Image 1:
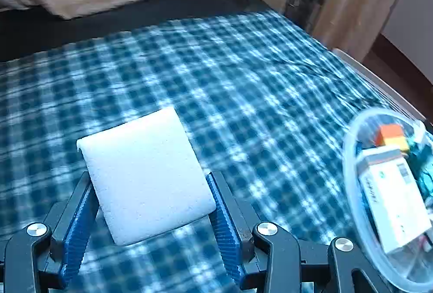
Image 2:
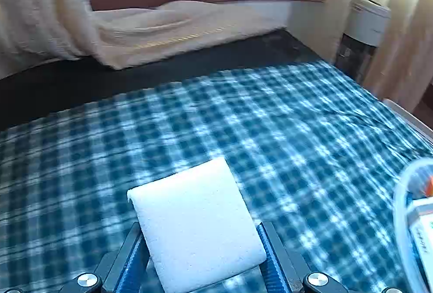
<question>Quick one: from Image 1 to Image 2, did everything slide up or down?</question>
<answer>Down</answer>
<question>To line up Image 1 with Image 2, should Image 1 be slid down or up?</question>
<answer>Down</answer>
